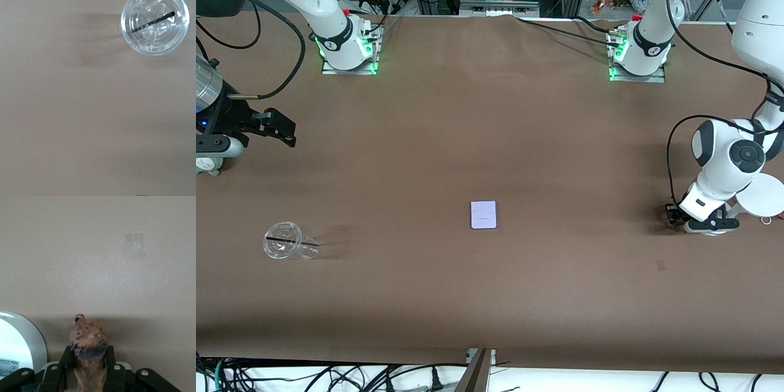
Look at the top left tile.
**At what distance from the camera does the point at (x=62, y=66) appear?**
~562 mm

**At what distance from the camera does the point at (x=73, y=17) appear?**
~550 mm

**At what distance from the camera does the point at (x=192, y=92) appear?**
~587 mm

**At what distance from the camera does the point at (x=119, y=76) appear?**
~573 mm

